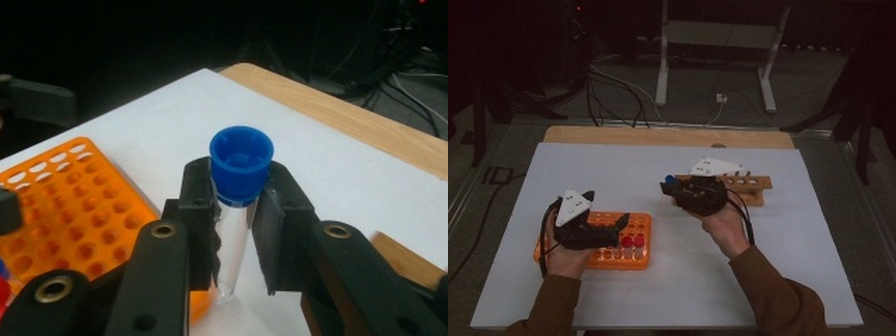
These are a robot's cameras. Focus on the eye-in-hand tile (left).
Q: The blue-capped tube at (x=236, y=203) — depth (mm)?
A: 77 mm, roughly.
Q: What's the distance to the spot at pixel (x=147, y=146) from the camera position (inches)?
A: The depth is 15.9 in.
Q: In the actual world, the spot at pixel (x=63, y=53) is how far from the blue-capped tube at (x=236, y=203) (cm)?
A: Approximately 103.4 cm.
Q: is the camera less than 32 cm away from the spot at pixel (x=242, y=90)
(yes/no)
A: no
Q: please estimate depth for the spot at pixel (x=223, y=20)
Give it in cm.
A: 144.3 cm or so.
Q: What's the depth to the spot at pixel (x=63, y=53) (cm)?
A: About 90.5 cm from the camera.
